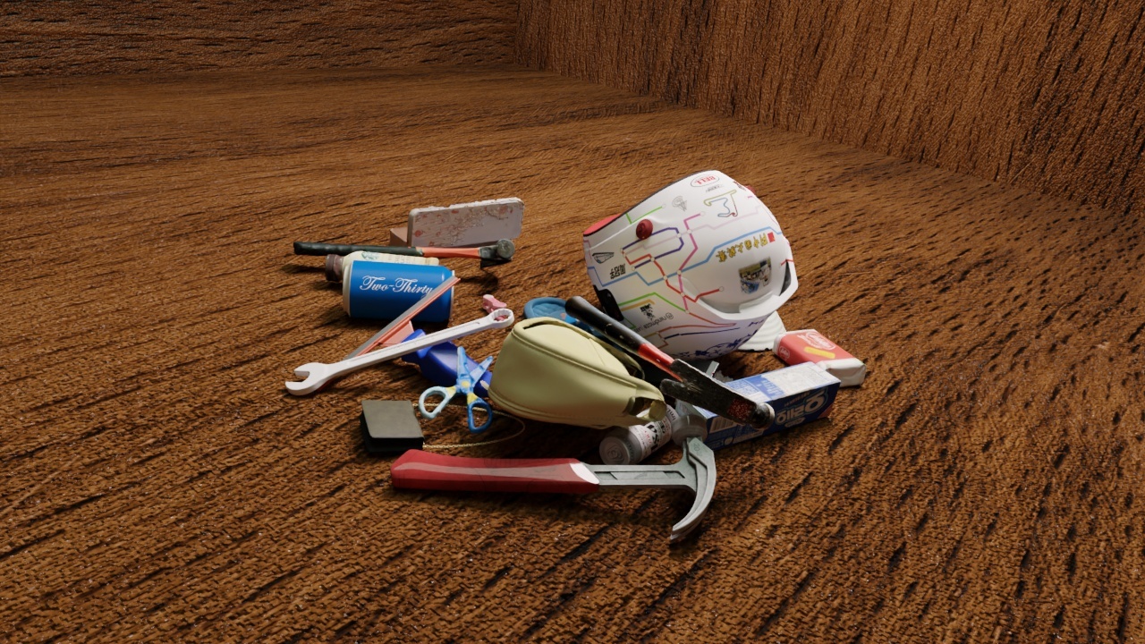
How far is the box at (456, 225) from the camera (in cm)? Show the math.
Edge pixels: (389, 233), (523, 218)
True size across the view ≈ 23.0 cm
Size in the image = √((523 - 389)² + (233 - 218)²) = 135 px
Focal length ≈ 820 px
Distance = focal length · true size / size in the image = 820 · 23.0 / 135 = 139.7 cm
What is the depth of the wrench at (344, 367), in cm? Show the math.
Edge pixels: (285, 386), (511, 310)
True size across the view ≈ 28.1 cm
Size in the image = √((511 - 285)² + (386 - 310)²) = 238 px
Distance = focal length · true size / size in the image = 820 · 28.1 / 238 = 96.8 cm
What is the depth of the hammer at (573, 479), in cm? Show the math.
Edge pixels: (399, 488), (713, 451)
True size across the view ≈ 30.9 cm
Size in the image = √((713 - 399)² + (488 - 451)²) = 316 px
Distance = focal length · true size / size in the image = 820 · 30.9 / 316 = 80.2 cm
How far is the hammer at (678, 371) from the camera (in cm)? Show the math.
Edge pixels: (565, 310), (768, 426)
True size across the view ≈ 26.9 cm
Size in the image = √((768 - 565)² + (426 - 310)²) = 234 px
Distance = focal length · true size / size in the image = 820 · 26.9 / 234 = 94.3 cm
